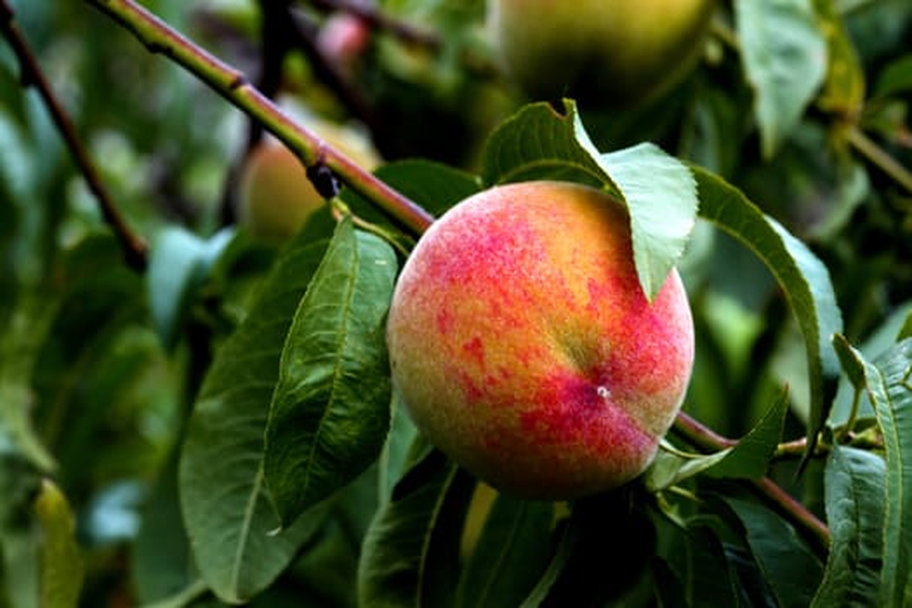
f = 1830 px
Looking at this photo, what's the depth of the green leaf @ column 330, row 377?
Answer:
~412 millimetres
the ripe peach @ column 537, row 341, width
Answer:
~70 millimetres
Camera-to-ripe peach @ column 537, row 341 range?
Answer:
~392 millimetres
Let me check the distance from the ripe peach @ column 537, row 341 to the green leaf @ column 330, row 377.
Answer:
~51 millimetres
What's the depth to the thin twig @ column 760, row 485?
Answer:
~435 millimetres
